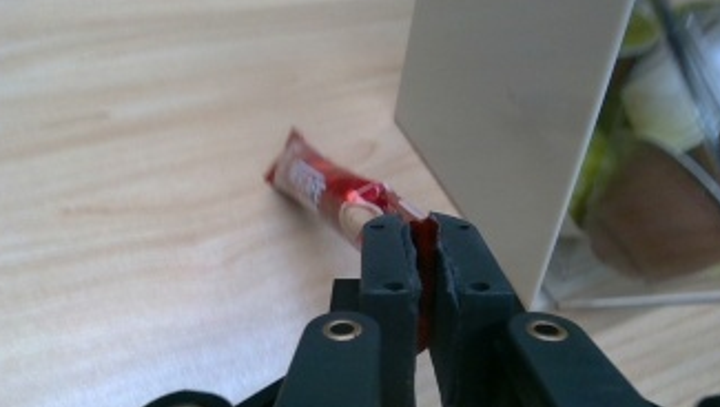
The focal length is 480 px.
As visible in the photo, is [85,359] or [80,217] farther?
[80,217]

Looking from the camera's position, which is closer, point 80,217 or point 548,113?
point 548,113

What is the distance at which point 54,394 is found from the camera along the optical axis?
0.152m

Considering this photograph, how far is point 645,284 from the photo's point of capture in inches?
6.07

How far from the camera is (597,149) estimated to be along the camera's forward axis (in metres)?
0.160

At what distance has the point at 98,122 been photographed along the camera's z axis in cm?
23.2

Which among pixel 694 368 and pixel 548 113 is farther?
pixel 694 368

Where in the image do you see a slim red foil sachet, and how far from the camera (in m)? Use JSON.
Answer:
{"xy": [333, 189], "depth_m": 0.174}

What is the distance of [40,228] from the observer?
190 mm

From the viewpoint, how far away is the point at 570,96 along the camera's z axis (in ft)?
0.477

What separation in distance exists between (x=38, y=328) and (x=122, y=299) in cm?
2.8

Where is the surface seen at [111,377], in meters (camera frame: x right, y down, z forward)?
(-0.082, 0.058, 0.157)

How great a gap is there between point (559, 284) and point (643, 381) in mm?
46

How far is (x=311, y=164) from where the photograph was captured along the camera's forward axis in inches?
7.45

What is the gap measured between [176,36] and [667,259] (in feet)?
0.887

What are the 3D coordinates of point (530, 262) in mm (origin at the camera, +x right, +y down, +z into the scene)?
(65, 23, 181)

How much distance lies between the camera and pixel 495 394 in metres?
0.073

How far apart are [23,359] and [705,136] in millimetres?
225
